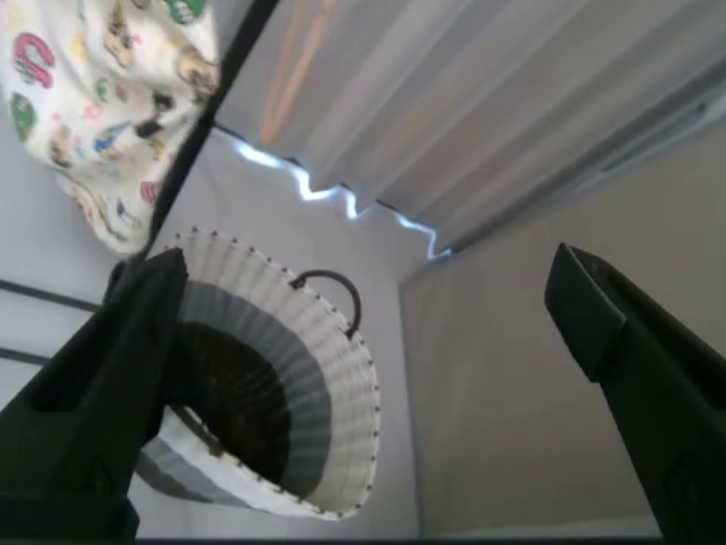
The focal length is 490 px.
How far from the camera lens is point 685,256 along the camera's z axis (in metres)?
1.063

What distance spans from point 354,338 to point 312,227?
2.358 feet

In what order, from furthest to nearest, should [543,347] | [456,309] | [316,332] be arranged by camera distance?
1. [456,309]
2. [543,347]
3. [316,332]

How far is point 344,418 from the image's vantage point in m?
0.917

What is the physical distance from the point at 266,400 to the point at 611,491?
736 millimetres

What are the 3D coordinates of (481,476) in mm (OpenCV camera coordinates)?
(295, 510, 1255)

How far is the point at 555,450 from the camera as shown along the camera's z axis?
1.143 m

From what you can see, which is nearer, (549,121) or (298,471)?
(298,471)

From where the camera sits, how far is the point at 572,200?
1.312 m

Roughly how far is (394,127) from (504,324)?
647mm

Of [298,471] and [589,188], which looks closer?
[298,471]

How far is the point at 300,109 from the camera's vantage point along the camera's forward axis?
1.429 metres

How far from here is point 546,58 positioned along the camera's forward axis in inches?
49.68

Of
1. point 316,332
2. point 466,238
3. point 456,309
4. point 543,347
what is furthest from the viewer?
point 466,238

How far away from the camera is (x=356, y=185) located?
166.6cm

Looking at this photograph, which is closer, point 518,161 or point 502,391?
point 502,391

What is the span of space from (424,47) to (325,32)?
24.4 centimetres

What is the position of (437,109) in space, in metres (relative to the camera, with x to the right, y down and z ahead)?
(0.209, -0.460, 1.416)

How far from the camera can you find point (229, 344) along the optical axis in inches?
41.47

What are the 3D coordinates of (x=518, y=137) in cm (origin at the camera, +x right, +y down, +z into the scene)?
(44.7, -39.3, 146.4)

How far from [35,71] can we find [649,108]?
145.8 cm

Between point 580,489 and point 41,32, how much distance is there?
121.4 centimetres

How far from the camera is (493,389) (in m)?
1.303
